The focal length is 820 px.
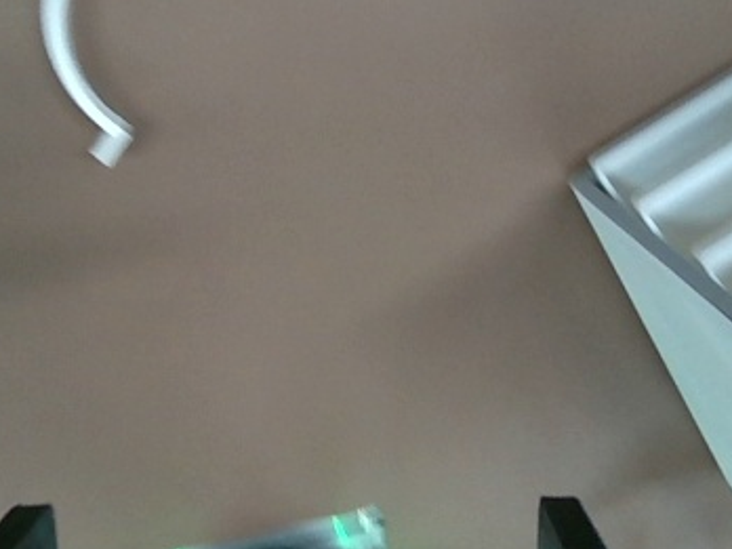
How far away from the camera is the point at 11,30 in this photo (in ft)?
1.532

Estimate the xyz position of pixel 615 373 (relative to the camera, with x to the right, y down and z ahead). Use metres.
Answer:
(0.204, 0.080, 0.677)

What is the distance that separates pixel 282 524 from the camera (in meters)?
0.680

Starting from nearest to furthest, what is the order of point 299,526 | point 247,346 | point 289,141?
point 289,141
point 247,346
point 299,526

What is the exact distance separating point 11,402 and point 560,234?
0.414m

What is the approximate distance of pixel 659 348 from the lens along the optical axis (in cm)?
63.6

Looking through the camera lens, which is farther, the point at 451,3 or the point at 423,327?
the point at 423,327

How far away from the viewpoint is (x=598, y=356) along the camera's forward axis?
66.6 cm

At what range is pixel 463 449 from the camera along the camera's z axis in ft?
2.238

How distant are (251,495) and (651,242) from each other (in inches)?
14.49

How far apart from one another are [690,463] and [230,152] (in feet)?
1.639

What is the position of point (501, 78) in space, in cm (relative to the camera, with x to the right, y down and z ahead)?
(9.1, -13.2, 54.2)

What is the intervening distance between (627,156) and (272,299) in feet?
0.887

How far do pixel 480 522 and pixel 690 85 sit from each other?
0.402 meters

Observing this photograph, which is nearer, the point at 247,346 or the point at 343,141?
the point at 343,141

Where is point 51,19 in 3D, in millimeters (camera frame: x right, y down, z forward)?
(-181, -147, 456)

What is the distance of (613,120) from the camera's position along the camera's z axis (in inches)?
22.53

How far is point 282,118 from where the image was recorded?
0.525 metres

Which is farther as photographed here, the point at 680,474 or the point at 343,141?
the point at 680,474

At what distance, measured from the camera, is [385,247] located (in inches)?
22.94

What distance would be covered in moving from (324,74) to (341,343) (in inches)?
8.02

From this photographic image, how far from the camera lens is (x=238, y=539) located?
2.222ft

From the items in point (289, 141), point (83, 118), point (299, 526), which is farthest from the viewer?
point (299, 526)
